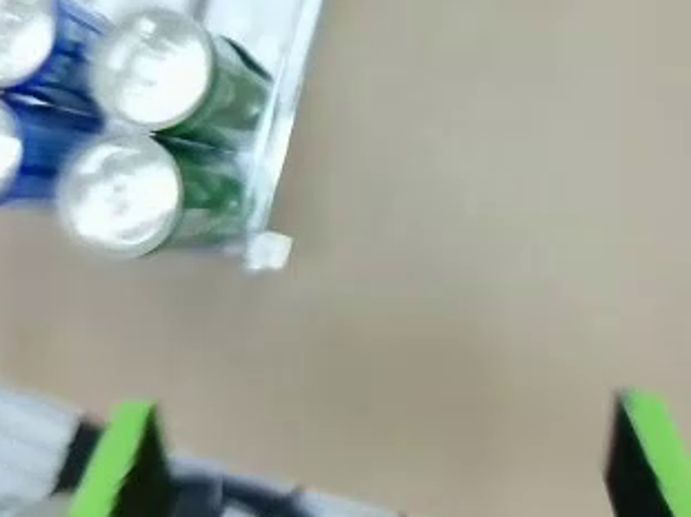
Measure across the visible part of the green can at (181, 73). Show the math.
Physical span: about 4.6 cm
Opposite edges: (161, 135), (198, 25)
Span in pixels = sqrt((198 - 161)^2 + (135 - 25)^2) = 116 px
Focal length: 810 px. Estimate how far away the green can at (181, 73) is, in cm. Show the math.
Depth = focal length * physical span / span in pixels = 810 * 4.6 / 116 = 32.1 cm
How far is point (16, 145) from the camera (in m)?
0.313
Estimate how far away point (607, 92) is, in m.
0.445
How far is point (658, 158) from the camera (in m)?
0.441
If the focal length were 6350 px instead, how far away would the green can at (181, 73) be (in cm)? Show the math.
Depth = focal length * physical span / span in pixels = 6350 * 4.6 / 116 = 251.8 cm
